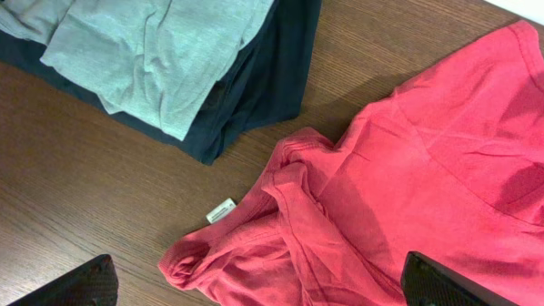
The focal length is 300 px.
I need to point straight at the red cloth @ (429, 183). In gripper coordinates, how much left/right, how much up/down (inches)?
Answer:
right by 6.8 in, down by 3.1 in
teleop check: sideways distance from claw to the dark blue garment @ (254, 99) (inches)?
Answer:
left by 0.3 in
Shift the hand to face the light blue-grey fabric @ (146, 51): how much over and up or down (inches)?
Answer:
left by 3.7 in, up by 2.0 in
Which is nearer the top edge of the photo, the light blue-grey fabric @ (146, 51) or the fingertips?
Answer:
the light blue-grey fabric @ (146, 51)
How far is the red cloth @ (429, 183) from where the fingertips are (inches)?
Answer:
10.6 in
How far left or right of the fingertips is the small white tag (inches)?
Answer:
left by 1.5 in
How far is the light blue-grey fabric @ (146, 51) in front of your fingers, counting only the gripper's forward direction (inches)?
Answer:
7.2 in
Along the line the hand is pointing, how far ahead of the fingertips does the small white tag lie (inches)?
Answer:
7.6 in
